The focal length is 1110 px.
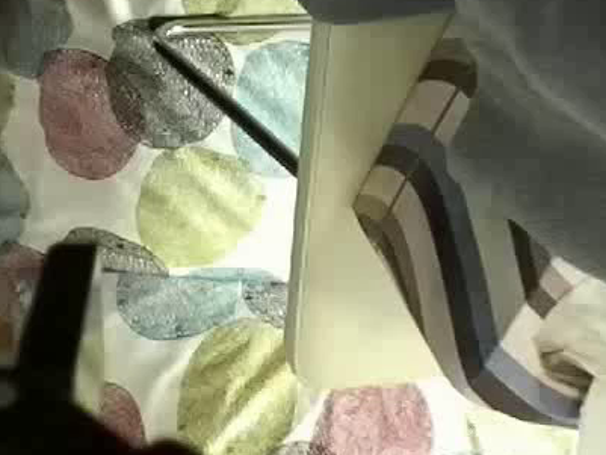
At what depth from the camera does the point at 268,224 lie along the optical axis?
1.035 meters

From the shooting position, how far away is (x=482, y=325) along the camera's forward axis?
417mm

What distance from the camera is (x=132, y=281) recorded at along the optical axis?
107.7cm

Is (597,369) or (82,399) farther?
(597,369)

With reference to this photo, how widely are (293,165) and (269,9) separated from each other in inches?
5.35

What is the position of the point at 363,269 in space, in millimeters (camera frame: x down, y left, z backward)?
(20, -28, -536)

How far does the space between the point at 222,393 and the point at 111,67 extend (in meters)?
0.326

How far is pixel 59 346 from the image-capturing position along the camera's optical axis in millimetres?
126

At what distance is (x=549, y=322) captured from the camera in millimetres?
407

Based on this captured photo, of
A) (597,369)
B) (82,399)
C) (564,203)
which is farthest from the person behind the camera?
(597,369)

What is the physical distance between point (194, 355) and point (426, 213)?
2.112 ft

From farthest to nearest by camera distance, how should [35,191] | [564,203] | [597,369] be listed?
1. [35,191]
2. [597,369]
3. [564,203]

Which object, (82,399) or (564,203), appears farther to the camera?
(564,203)

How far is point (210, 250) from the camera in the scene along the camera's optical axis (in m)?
1.049

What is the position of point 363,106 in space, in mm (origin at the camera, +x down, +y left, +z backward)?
(-53, -26, -484)

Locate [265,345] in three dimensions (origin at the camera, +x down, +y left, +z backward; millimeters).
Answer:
(112, 38, -1075)

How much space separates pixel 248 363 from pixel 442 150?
649 millimetres

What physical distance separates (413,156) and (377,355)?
14.2cm

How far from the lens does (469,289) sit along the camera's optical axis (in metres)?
0.425

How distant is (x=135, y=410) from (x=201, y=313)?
0.375ft

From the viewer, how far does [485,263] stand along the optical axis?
16.47 inches

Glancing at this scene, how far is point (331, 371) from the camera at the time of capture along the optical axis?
58.4 centimetres
